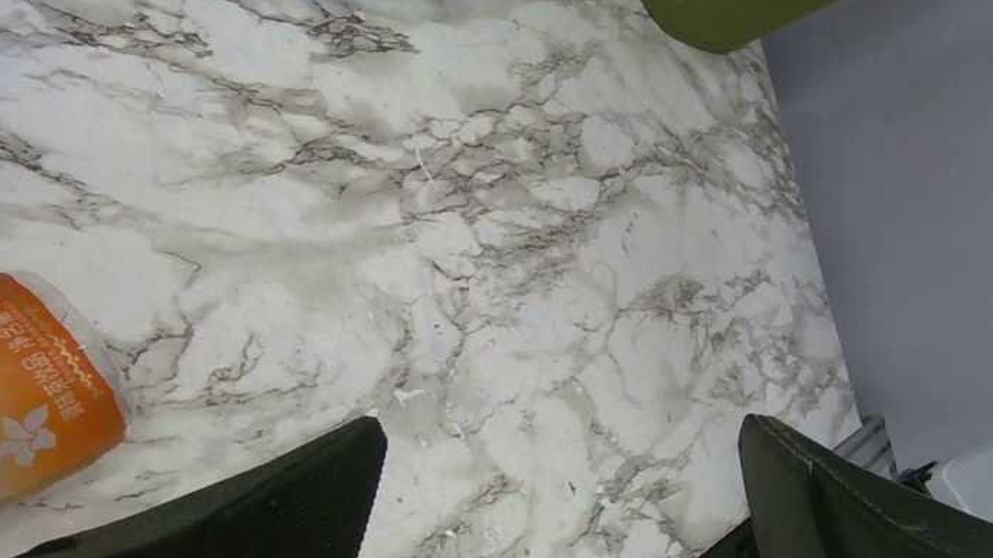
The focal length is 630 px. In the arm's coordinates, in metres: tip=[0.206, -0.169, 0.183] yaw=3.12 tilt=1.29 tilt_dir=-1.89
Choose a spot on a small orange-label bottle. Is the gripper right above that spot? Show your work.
Small orange-label bottle: pixel (51, 410)
Spot straight below the gripper: (273, 475)
Offset right in the image ~ -0.083 m
Offset up in the image ~ 0.008 m
Image right, in the arm's axes = (cos(yaw), sin(yaw)) = (cos(3.12), sin(3.12)) = (-1.000, 0.022)
Image up, in the arm's axes = (-sin(yaw), cos(yaw)) = (-0.022, -1.000)
Move = offset right * image right + offset up * image up = -0.083 * (-1.000, 0.022) + 0.008 * (-0.022, -1.000) = (0.083, -0.010) m
New position = tip + move = (0.206, -0.169) + (0.083, -0.010) = (0.289, -0.179) m
Distance to move = sqrt(0.083**2 + (-0.010)**2) = 0.084 m
Lined up (within 0.02 m)? 0.084 >= 0.02, so no
